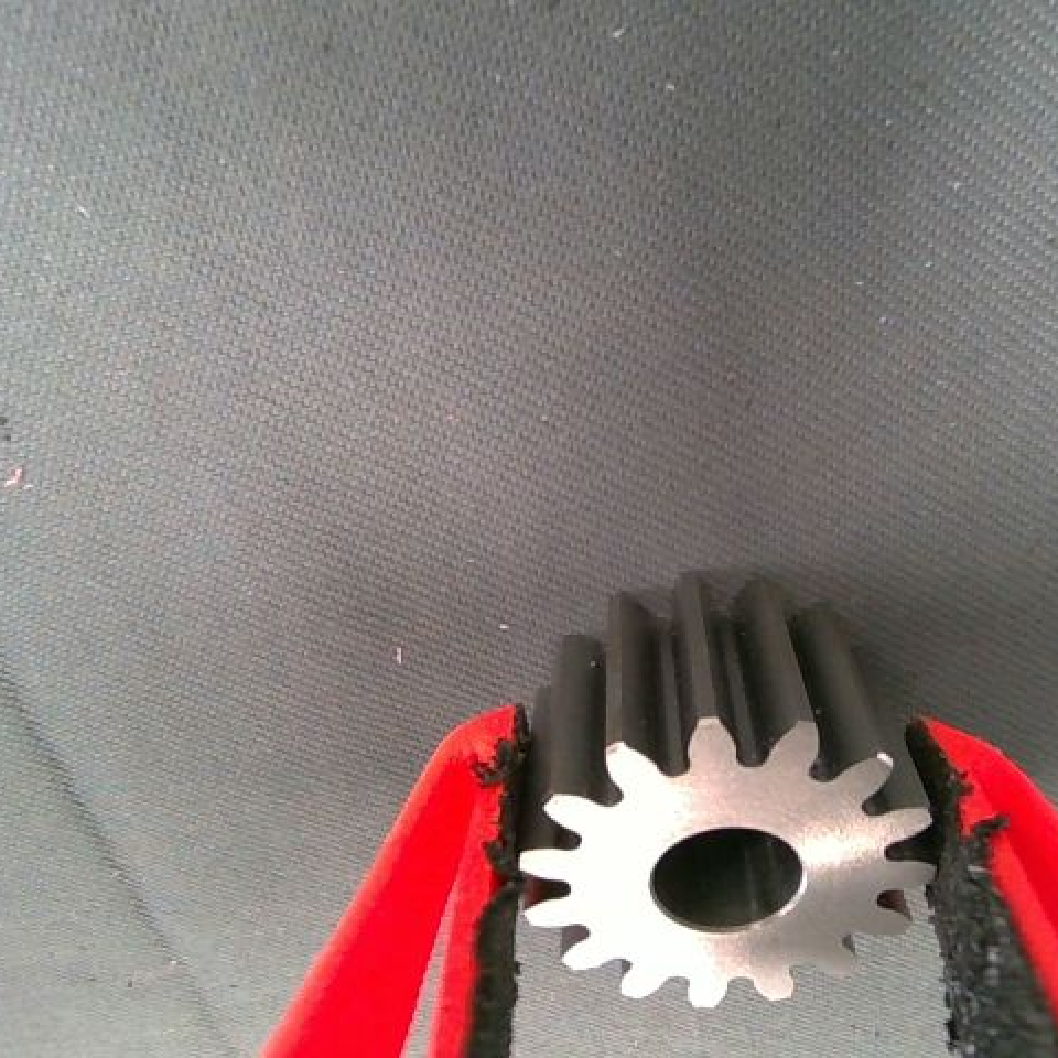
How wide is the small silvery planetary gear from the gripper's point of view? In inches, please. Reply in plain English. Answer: The small silvery planetary gear is roughly 1.5 inches across.
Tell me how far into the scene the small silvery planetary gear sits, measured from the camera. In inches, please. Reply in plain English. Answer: In this image, the depth of the small silvery planetary gear is roughly 2.9 inches.
